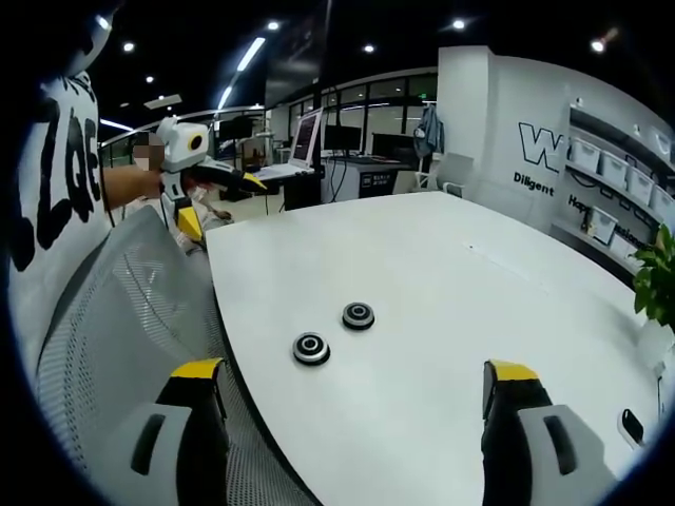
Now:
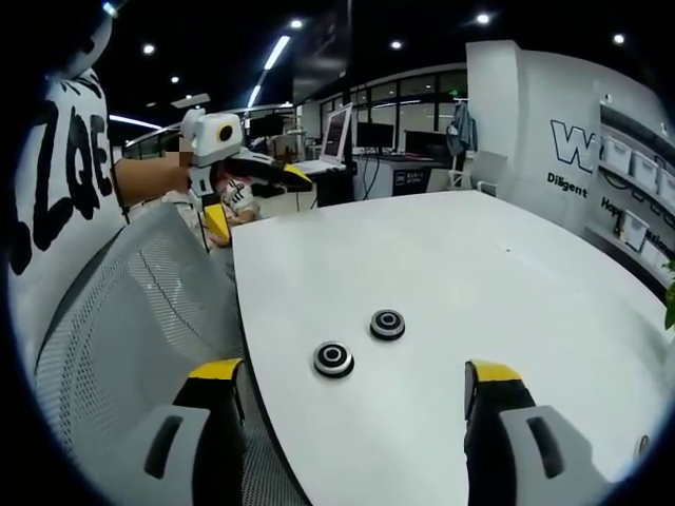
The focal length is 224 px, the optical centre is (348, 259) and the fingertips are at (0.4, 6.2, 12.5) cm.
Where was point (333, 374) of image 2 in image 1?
[311, 361]
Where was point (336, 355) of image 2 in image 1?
[314, 345]
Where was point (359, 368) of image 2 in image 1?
[334, 356]
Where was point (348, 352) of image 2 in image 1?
[324, 342]
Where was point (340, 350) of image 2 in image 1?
[316, 340]
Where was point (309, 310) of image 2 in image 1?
[284, 305]
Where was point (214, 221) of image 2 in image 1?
[190, 224]
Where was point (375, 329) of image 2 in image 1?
[347, 320]
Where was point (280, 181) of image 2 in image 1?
[240, 188]
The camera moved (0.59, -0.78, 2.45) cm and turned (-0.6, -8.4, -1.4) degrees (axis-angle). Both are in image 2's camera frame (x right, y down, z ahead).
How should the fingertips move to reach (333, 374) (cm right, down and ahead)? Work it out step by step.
Match in image 1: (311, 361)
Lens distortion: too large to triangulate
Estimated depth ≈ 21.0 cm
Right of the camera ≈ -1.6 cm
Down from the camera ≈ 11.9 cm
From the fingertips = (right, down, depth) - fingertips = (-1.6, 11.9, 21.0) - (0.4, 6.2, 12.5) = (-2.0, 5.7, 8.5) cm
Between the fingers? no
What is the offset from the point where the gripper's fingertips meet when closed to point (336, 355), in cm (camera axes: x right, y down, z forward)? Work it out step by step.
Match in image 1: (314, 345)
Lens distortion: too large to triangulate
Estimated depth ≈ 22.4 cm
Right of the camera ≈ -1.2 cm
Down from the camera ≈ 10.3 cm
From the fingertips = (right, down, depth) - fingertips = (-1.2, 10.3, 22.4) - (0.4, 6.2, 12.5) = (-1.6, 4.1, 9.9) cm
Between the fingers? no
